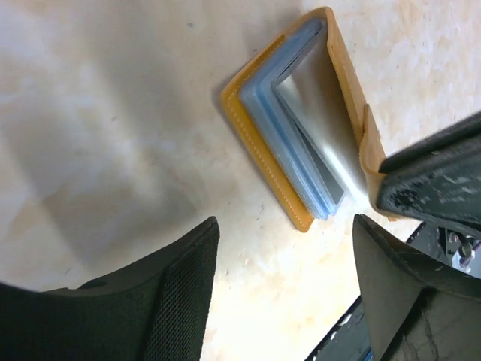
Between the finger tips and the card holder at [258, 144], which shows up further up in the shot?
the card holder at [258, 144]
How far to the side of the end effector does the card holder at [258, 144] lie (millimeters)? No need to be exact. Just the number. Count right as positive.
-15
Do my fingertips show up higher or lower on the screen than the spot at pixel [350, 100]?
lower
